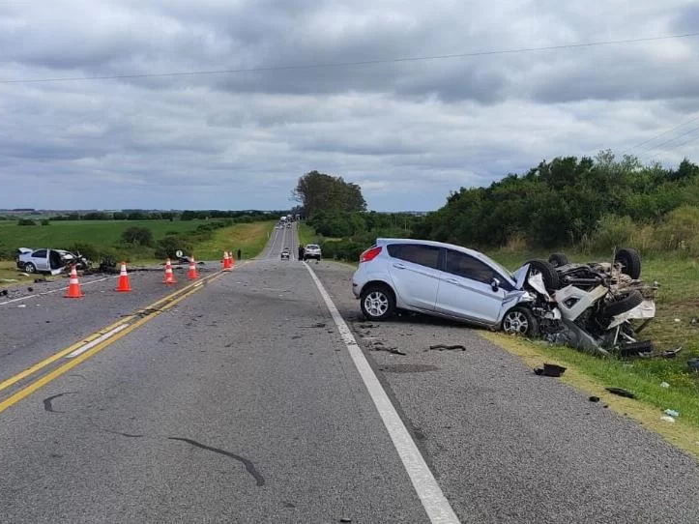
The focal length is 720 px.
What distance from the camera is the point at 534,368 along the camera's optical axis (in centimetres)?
980

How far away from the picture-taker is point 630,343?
13.4 metres

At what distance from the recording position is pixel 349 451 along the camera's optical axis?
19.4 feet

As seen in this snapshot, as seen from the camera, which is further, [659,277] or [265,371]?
[659,277]

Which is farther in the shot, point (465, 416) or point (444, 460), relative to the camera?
point (465, 416)

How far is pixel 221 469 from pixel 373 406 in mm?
2272

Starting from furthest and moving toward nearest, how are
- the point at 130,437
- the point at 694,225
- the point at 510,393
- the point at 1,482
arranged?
1. the point at 694,225
2. the point at 510,393
3. the point at 130,437
4. the point at 1,482

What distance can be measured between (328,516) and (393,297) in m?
10.00

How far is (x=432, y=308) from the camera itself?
1410 cm

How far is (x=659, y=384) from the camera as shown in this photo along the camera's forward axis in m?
10.4

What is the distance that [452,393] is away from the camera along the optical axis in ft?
26.5

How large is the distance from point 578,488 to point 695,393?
19.3 ft

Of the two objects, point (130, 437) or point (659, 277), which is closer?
point (130, 437)

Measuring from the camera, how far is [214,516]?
15.1 ft

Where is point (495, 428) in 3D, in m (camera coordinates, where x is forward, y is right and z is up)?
(6.60, 1.34, -1.54)

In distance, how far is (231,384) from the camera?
862 cm

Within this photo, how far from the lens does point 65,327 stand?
14.1m

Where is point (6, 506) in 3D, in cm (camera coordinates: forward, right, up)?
(480, -227, -161)

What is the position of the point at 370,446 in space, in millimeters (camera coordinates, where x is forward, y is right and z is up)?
(6037, 179, -1544)

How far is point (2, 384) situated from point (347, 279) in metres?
22.0

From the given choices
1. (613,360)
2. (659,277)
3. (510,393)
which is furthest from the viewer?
(659,277)

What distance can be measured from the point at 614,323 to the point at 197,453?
31.5ft

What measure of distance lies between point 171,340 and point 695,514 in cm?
923
